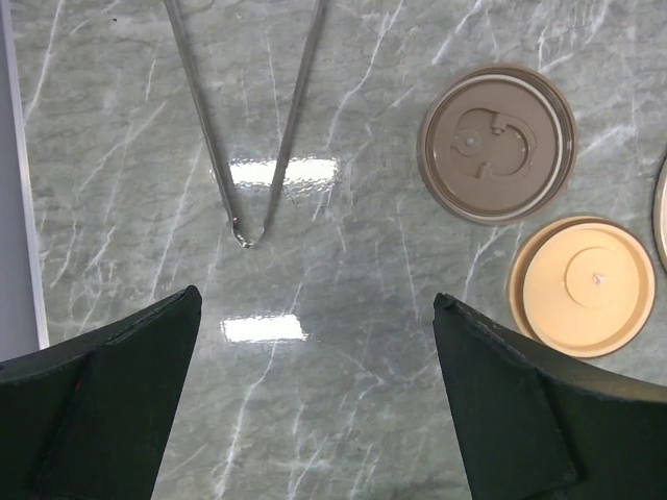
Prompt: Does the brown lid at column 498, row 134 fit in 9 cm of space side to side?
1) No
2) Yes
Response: 1) No

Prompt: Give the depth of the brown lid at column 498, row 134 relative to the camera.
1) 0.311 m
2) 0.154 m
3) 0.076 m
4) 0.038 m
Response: 1) 0.311 m

